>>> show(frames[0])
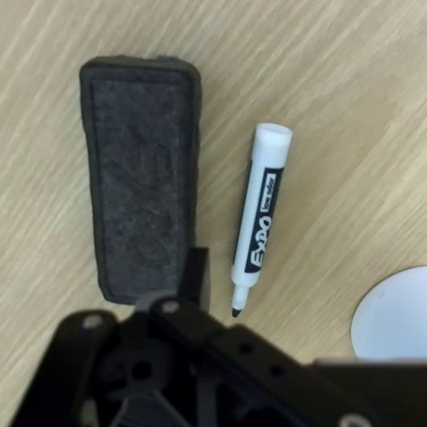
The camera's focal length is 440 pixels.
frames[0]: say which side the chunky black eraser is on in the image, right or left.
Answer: left
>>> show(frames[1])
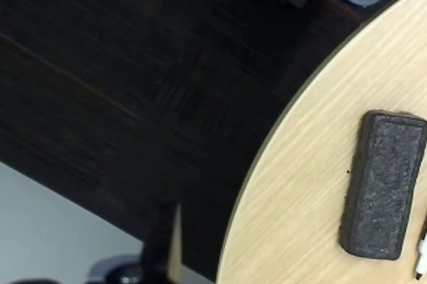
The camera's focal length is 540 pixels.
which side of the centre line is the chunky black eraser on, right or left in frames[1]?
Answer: right
